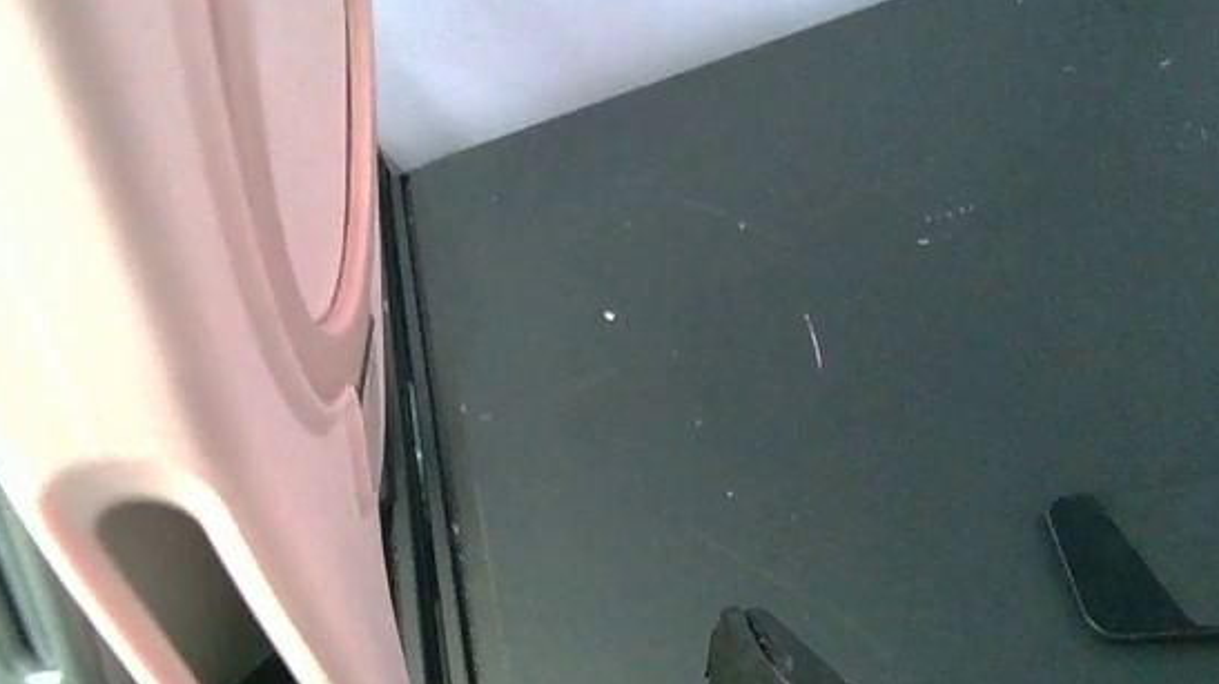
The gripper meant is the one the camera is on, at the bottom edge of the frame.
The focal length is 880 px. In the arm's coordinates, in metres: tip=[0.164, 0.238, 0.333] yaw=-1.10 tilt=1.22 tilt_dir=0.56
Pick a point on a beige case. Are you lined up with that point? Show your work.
Beige case: at (56, 210)
Spot straight below the gripper: below the picture
Gap right in the picture ≈ -0.003 m
Gap up in the picture ≈ -0.012 m, ignoring height (the point only appears above the landing spot because of the viewpoint)
Picture right, in the arm's axes = (cos(yaw), sin(yaw)) = (cos(-1.10), sin(-1.10)) = (0.454, -0.891)
Picture up, in the arm's axes = (-sin(yaw), cos(yaw)) = (0.891, 0.454)
Move = gap right × picture right + gap up × picture up = -0.003 × (0.454, -0.891) + (-0.012) × (0.891, 0.454) = (-0.012, -0.003) m
New position = tip + move = (0.164, 0.238) + (-0.012, -0.003) = (0.152, 0.235) m
Distance to move = √((-0.012)² + (-0.003)²) = 0.012 m
Lined up (within 0.02 m)? 0.012 < 0.02, so yes
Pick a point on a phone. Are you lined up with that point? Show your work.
Phone: at (1135, 604)
Spot straight below the gripper: below the picture
Gap right in the picture ≈ 0.186 m
Gap up in the picture ≈ 0.136 m
Picture right, in the arm's axes = (cos(yaw), sin(yaw)) = (cos(-1.10), sin(-1.10)) = (0.454, -0.891)
Picture up, in the arm's axes = (-sin(yaw), cos(yaw)) = (0.891, 0.454)
Move = gap right × picture right + gap up × picture up = 0.186 × (0.454, -0.891) + 0.136 × (0.891, 0.454) = (0.206, -0.104) m
New position = tip + move = (0.164, 0.238) + (0.206, -0.104) = (0.370, 0.134) m
Distance to move = √(0.206² + (-0.104)²) = 0.231 m
Lined up (within 0.02 m)? 0.231 ≥ 0.02, so no
